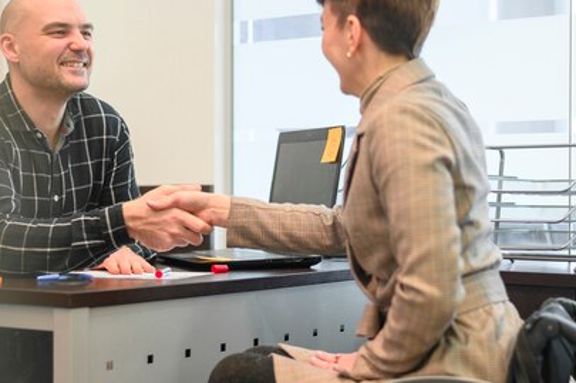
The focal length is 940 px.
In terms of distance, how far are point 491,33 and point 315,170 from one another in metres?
1.01

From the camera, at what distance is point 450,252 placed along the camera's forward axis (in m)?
1.21

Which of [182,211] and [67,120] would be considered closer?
[182,211]

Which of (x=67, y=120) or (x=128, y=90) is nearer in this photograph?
(x=67, y=120)

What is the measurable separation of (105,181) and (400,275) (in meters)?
1.12

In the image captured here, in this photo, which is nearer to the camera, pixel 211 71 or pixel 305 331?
pixel 305 331

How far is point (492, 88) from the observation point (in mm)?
3010

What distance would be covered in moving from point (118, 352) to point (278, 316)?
17.0 inches

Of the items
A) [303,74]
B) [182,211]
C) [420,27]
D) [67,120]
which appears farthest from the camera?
[303,74]

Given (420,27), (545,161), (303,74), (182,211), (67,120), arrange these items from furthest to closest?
1. (303,74)
2. (545,161)
3. (67,120)
4. (182,211)
5. (420,27)

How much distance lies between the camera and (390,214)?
125cm

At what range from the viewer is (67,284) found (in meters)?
1.59

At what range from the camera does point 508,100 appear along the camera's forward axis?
2.97m

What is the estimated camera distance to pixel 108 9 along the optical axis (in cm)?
357

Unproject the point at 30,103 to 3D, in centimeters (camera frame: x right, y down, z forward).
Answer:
(-56, -19, 208)

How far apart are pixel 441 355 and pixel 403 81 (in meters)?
0.41

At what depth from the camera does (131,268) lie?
1824 mm

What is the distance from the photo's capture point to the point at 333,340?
6.70ft

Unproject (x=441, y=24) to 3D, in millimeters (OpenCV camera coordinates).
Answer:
(510, -552, 3128)

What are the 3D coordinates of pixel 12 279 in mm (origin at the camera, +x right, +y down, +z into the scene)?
(-492, 157, 1680)

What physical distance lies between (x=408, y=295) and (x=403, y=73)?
1.22 ft

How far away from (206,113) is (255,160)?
0.82 ft

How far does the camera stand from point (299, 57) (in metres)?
3.46
